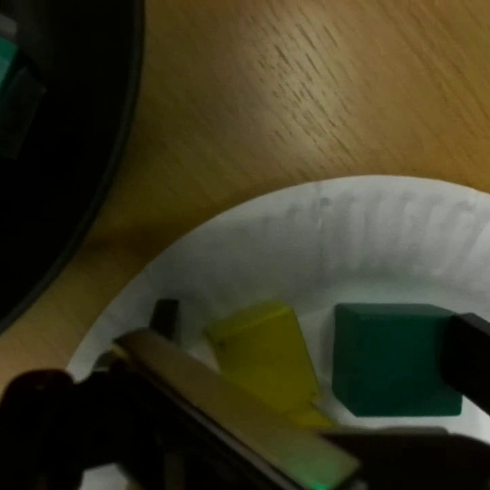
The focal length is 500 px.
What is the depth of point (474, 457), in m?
0.088
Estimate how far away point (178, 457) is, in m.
0.094
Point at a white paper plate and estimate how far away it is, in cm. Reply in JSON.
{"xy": [376, 239], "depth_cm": 16.9}
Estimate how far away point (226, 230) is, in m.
0.159
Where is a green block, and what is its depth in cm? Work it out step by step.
Pixel: (388, 383)
Edges: (333, 360), (439, 360)
Size in the image = 439 - 333 = 106 px
Physical size ≈ 3.3 cm
Distance from the camera = focal length · physical size / size in the image = 500 · 3.3 / 106 = 15.6 cm
